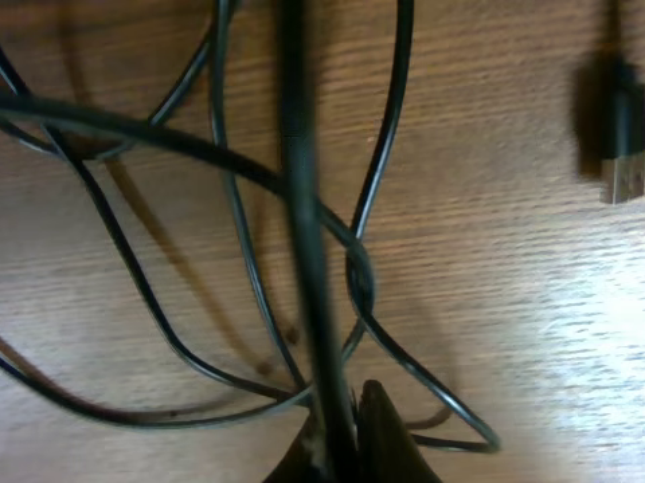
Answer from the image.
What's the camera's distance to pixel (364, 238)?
13.4 centimetres
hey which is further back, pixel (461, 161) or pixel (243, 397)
pixel (243, 397)
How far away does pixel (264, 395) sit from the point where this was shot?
15.8 centimetres
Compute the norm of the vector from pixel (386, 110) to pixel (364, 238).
3.8 centimetres
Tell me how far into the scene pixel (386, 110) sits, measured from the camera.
12.0 centimetres
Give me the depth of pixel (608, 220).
12.2 centimetres
